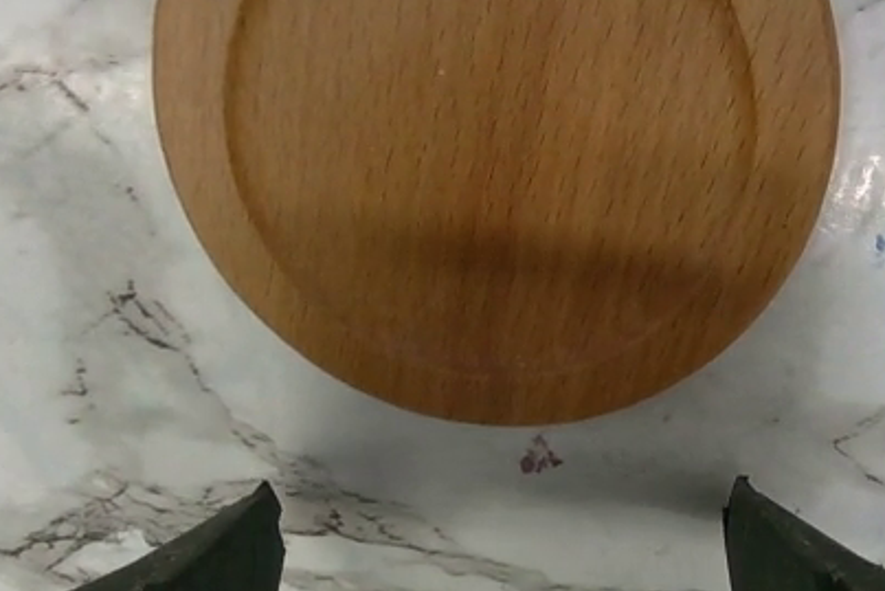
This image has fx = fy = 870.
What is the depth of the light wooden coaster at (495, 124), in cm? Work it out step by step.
Actual size ≈ 9.0 cm
Edge pixels: (163, 148), (833, 148)
Apparent size = 833 - 163 = 670 px
Distance from the camera = focal length * actual size / apparent size = 870 * 9.0 / 670 = 11.7 cm
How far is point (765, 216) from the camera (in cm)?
11.8
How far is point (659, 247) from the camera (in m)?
0.121
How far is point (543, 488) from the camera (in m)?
0.154
